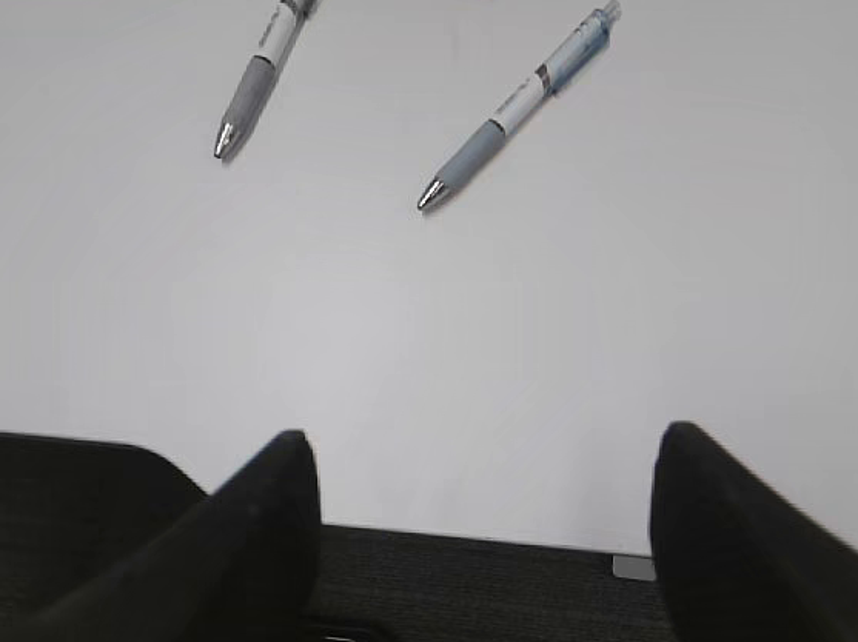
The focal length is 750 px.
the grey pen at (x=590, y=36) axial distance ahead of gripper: 28.9 centimeters
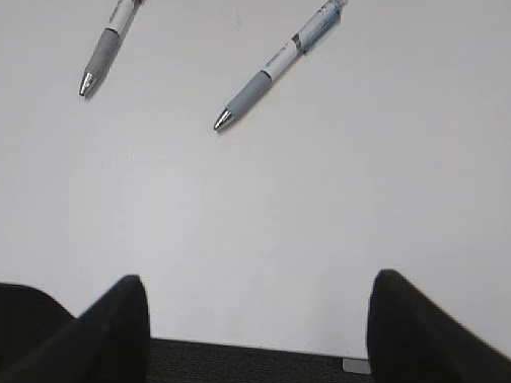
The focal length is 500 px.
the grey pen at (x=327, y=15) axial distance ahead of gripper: 28.7 centimeters
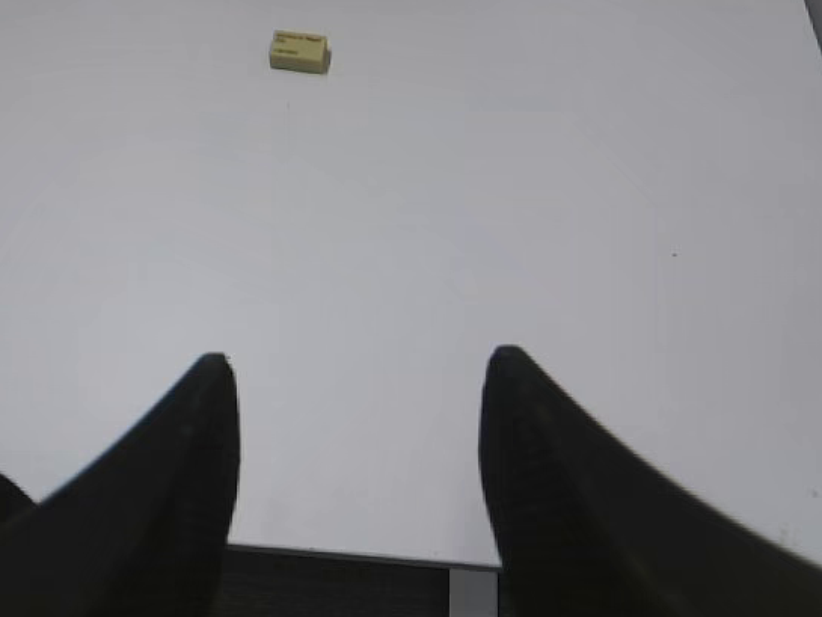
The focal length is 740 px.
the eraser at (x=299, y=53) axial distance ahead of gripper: 34.5 centimeters
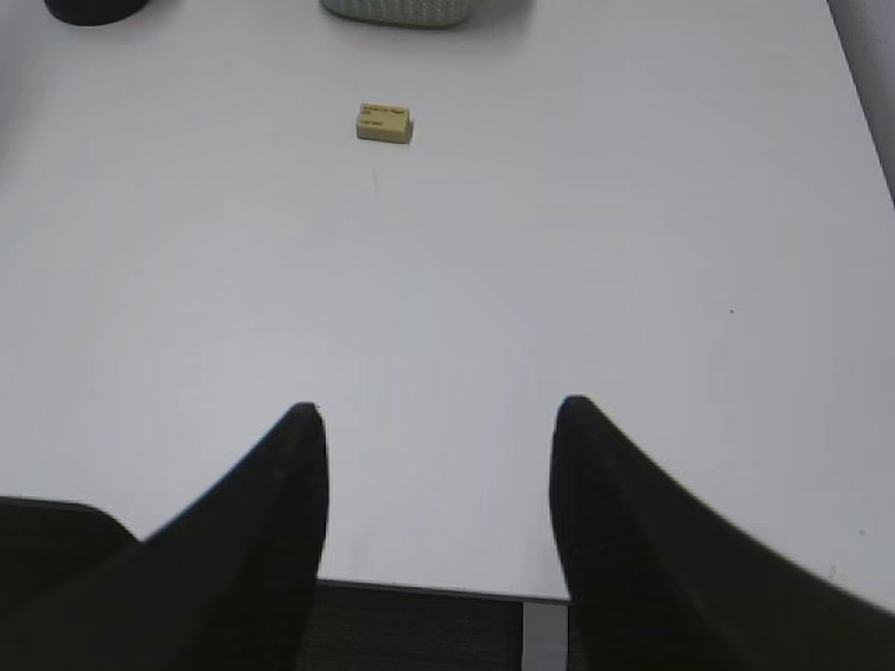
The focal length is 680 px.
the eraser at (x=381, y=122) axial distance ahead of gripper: 34.6 centimeters
